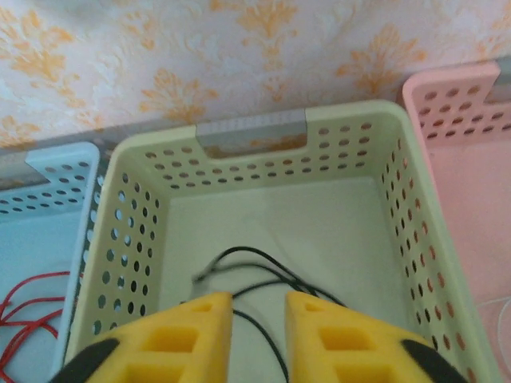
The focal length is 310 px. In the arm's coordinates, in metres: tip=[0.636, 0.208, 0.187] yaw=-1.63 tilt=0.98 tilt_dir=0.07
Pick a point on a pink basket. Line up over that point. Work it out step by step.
Pink basket: at (464, 128)
Where the gripper would land: (299, 339)
Error right in the image ≈ 0.146 m
Error up in the image ≈ 0.153 m
Image right, in the arm's axes = (cos(yaw), sin(yaw)) = (cos(-1.63), sin(-1.63)) = (-0.059, -0.998)
Image up, in the arm's axes = (-sin(yaw), cos(yaw)) = (0.998, -0.059)
Move = error right · image right + error up · image up = 0.146 · (-0.059, -0.998) + 0.153 · (0.998, -0.059) = (0.144, -0.155) m
Goal = tip + move = (0.636, 0.208) + (0.144, -0.155) = (0.780, 0.053) m
Distance to move = √(0.144² + (-0.155)²) = 0.212 m
Lined up before moving (within 0.02 m)? 0.212 ≥ 0.02, so no
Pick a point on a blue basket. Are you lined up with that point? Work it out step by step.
Blue basket: at (49, 183)
Where the gripper would land: (299, 339)
Error right in the image ≈ -0.204 m
Error up in the image ≈ 0.120 m
Image right, in the arm's axes = (cos(yaw), sin(yaw)) = (cos(-1.63), sin(-1.63)) = (-0.059, -0.998)
Image up, in the arm's axes = (-sin(yaw), cos(yaw)) = (0.998, -0.059)
Move = error right · image right + error up · image up = -0.204 · (-0.059, -0.998) + 0.120 · (0.998, -0.059) = (0.132, 0.197) m
Goal = tip + move = (0.636, 0.208) + (0.132, 0.197) = (0.768, 0.405) m
Distance to move = √(0.132² + 0.197²) = 0.237 m
Lined up (within 0.02 m)? 0.237 ≥ 0.02, so no
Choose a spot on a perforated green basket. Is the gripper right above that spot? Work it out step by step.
Perforated green basket: at (343, 207)
Where the gripper would land: (299, 339)
Error right in the image ≈ 0.043 m
Error up in the image ≈ 0.100 m
Image right, in the arm's axes = (cos(yaw), sin(yaw)) = (cos(-1.63), sin(-1.63)) = (-0.059, -0.998)
Image up, in the arm's axes = (-sin(yaw), cos(yaw)) = (0.998, -0.059)
Move = error right · image right + error up · image up = 0.043 · (-0.059, -0.998) + 0.100 · (0.998, -0.059) = (0.097, -0.049) m
Goal = tip + move = (0.636, 0.208) + (0.097, -0.049) = (0.733, 0.159) m
Distance to move = √(0.097² + (-0.049)²) = 0.109 m
Lined up (within 0.02 m)? 0.109 ≥ 0.02, so no
